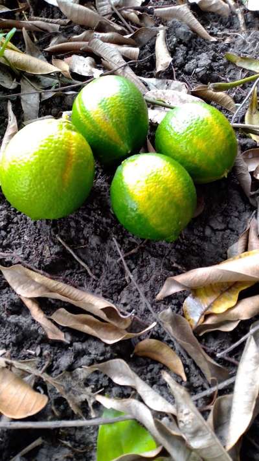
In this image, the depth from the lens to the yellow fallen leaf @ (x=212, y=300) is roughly 43.6 centimeters.
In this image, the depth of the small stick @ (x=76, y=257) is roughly 46.5 centimeters.
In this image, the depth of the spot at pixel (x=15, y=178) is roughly 43.8 centimeters.
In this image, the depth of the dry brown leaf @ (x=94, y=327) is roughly 42.4 centimeters.
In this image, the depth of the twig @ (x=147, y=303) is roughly 43.9 centimeters.
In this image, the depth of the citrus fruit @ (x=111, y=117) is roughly 46.5 centimeters.
